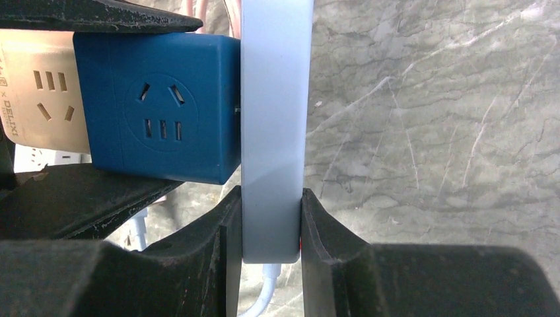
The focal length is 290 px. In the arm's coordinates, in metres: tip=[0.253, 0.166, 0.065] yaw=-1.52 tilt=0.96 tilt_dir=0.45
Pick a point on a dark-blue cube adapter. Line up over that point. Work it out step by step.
Dark-blue cube adapter: pixel (160, 78)
Where the gripper would land: (316, 183)
Gap right in the image ≈ -0.014 m
Gap up in the image ≈ 0.049 m
Image right, in the arm's axes = (cos(yaw), sin(yaw)) = (cos(-1.52), sin(-1.52)) = (0.051, -0.999)
Image up, in the arm's axes = (-sin(yaw), cos(yaw)) = (0.999, 0.051)
Move = gap right * image right + gap up * image up = -0.014 * (0.051, -0.999) + 0.049 * (0.999, 0.051) = (0.048, 0.016) m
Target = tip + move = (0.253, 0.166) + (0.048, 0.016) = (0.301, 0.182) m
Distance to move = sqrt(0.048^2 + 0.016^2) = 0.051 m
Lined up before moving (within 0.02 m)? 0.051 >= 0.02, so no
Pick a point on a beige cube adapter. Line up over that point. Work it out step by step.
Beige cube adapter: pixel (43, 119)
Where the gripper would land: (316, 183)
Gap right in the image ≈ -0.080 m
Gap up in the image ≈ 0.036 m
Image right, in the arm's axes = (cos(yaw), sin(yaw)) = (cos(-1.52), sin(-1.52)) = (0.051, -0.999)
Image up, in the arm's axes = (-sin(yaw), cos(yaw)) = (0.999, 0.051)
Move = gap right * image right + gap up * image up = -0.080 * (0.051, -0.999) + 0.036 * (0.999, 0.051) = (0.032, 0.082) m
Target = tip + move = (0.253, 0.166) + (0.032, 0.082) = (0.285, 0.248) m
Distance to move = sqrt(0.032^2 + 0.082^2) = 0.088 m
Lined up before moving (within 0.02 m)? 0.088 >= 0.02, so no
